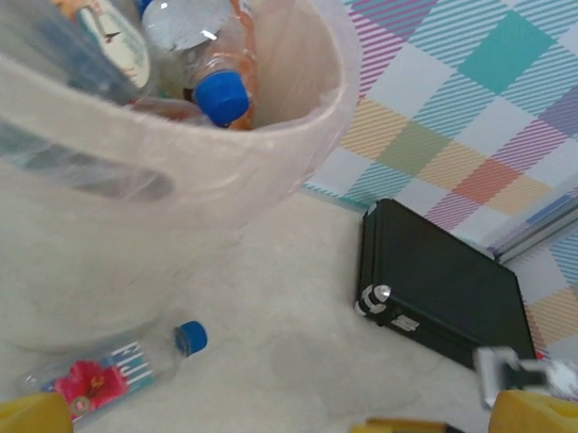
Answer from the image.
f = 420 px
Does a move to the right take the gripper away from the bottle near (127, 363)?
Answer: yes
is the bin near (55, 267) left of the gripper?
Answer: yes
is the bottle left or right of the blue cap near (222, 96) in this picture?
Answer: left
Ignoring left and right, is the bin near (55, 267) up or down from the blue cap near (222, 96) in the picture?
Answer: down
